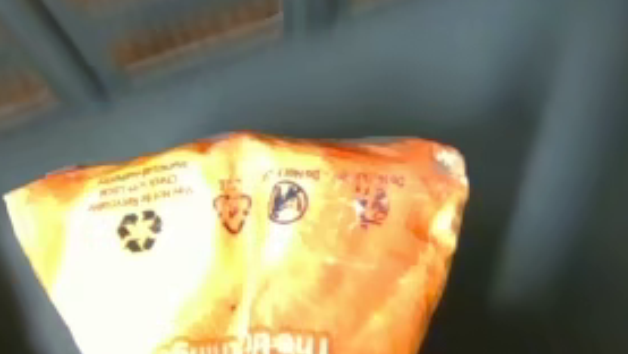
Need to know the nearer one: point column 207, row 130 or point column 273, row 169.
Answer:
Point column 273, row 169.
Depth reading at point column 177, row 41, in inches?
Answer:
4.2 in.
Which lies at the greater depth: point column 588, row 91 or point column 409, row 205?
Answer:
Point column 588, row 91.
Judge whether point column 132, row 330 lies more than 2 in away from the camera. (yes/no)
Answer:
Yes.
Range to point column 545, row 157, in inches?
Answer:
5.0 in.
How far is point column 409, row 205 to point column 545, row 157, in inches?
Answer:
2.3 in.
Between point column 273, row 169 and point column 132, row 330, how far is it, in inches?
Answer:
0.8 in.
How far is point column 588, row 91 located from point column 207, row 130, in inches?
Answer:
2.5 in.
